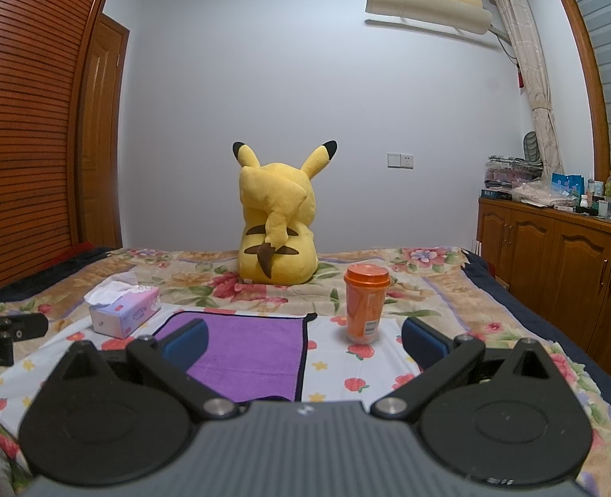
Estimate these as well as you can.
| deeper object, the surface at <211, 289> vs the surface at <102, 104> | The surface at <102, 104>. |
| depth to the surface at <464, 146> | 1.67 meters. |
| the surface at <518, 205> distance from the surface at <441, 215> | 0.58 meters. |
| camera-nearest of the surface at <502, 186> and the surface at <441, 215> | The surface at <502, 186>. |
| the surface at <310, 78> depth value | 1.63 meters. |
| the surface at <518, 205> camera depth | 1.27 meters. |
